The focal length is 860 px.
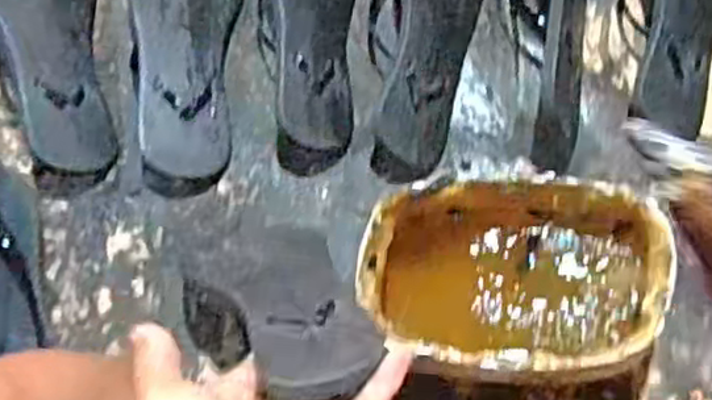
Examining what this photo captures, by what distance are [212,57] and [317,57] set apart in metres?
0.084

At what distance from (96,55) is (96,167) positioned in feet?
0.316

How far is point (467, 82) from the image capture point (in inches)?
26.56

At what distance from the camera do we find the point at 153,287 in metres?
0.665

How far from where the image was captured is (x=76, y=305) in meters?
0.658

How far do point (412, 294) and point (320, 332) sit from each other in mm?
128

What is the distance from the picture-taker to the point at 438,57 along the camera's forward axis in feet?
2.139

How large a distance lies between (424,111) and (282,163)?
0.390 feet

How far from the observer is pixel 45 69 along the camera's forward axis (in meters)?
0.674

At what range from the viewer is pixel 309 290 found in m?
0.535

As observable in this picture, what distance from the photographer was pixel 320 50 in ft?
2.190

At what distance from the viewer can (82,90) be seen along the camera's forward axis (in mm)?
691

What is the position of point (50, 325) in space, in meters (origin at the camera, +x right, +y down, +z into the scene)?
(-0.207, 0.083, 0.650)

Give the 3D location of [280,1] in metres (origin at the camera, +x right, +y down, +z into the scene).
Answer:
(-0.056, -0.151, 0.656)

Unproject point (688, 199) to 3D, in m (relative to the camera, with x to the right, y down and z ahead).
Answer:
(0.092, 0.000, 0.230)

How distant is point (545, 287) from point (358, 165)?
0.180 meters

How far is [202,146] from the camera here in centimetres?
65.3

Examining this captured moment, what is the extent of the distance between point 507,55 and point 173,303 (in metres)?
0.312
